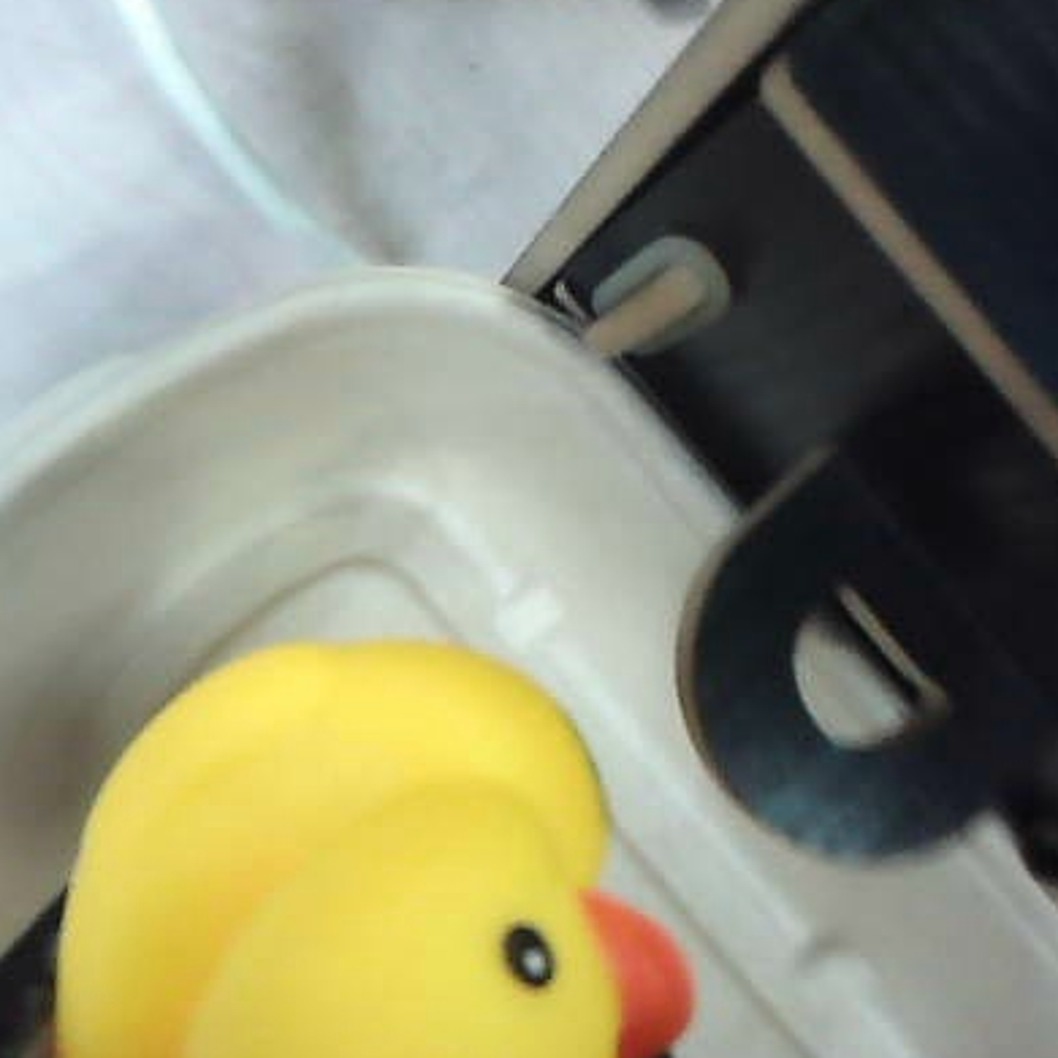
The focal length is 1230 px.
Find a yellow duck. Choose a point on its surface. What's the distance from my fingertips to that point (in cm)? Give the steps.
Where the fingertips would meet: at (326, 891), depth ≈ 9.6 cm
Yellow duck: at (345, 847), depth ≈ 7.6 cm
Ahead = object depth − fingertip depth = 7.6 − 9.6 = -2.0 cm
Right of the fingertips ≈ 0.3 cm
Down from the fingertips ≈ -1.0 cm
Straight-line distance = √(ahead² + right² + down²) = √((-2.0)² + 0.3² + (-1.0)²) = 2.3 cm
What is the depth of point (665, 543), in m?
0.15
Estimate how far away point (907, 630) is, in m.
0.12
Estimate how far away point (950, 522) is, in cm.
11.3
